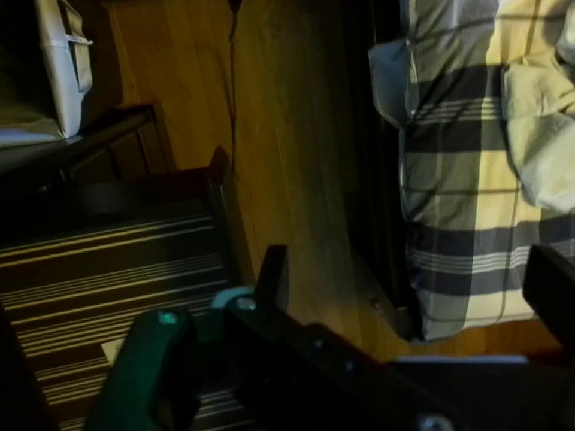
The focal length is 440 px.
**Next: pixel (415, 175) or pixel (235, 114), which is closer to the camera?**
pixel (415, 175)

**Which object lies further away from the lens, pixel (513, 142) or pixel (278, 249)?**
pixel (513, 142)

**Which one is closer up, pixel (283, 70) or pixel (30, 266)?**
pixel (30, 266)

